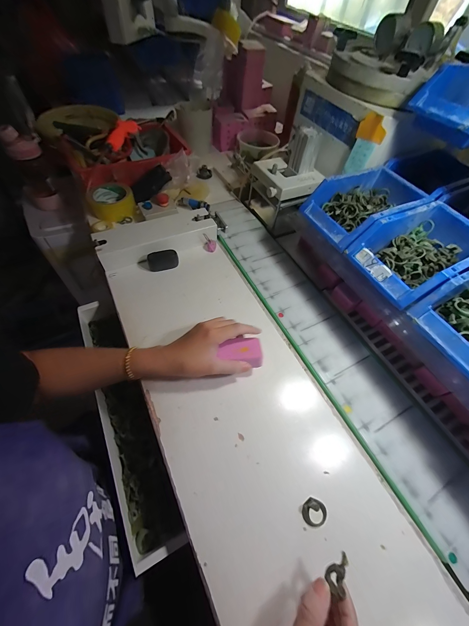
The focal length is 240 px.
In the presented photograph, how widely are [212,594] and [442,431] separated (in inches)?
15.10

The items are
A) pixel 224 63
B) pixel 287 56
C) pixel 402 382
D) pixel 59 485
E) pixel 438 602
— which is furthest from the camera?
pixel 287 56

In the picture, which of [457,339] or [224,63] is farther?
[224,63]

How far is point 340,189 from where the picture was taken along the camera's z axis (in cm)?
43.3

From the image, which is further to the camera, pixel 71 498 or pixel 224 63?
pixel 224 63

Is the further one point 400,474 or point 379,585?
point 400,474

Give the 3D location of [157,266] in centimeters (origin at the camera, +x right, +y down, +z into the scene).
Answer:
(-16.2, -9.7, 51.8)

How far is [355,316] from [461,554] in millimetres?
348

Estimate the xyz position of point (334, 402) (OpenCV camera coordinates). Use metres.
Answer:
(0.160, 0.143, 0.390)

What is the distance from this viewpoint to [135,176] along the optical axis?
635mm

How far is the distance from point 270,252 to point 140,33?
0.911 meters

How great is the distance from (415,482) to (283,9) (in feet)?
5.455

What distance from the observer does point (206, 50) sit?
818 mm

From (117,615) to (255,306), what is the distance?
1.528ft

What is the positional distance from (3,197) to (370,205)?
4.779ft

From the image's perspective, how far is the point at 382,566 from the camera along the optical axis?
29.2 cm

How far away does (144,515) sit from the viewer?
0.359 meters

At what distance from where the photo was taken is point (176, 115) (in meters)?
0.760

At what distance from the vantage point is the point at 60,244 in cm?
67.3

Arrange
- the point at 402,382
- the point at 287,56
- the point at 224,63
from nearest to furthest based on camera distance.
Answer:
the point at 402,382
the point at 224,63
the point at 287,56

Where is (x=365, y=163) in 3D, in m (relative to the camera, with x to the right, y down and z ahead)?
(0.256, -0.291, 0.477)

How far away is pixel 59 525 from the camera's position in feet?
0.748

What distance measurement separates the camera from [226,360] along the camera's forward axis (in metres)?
0.365
